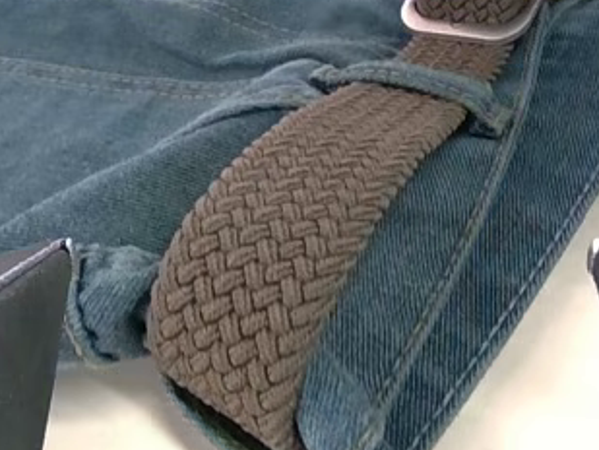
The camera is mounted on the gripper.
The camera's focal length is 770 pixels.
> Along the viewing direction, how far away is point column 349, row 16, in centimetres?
The depth is 26.7 centimetres.
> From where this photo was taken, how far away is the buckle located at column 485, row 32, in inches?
Roughly 9.1 inches from the viewpoint.
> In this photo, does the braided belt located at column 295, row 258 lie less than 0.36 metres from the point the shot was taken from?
yes
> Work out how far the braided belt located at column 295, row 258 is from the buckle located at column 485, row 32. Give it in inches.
The distance is about 4.6 inches.
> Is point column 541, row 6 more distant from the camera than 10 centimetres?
yes
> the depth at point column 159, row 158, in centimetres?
Somewhere near 19.6 centimetres.
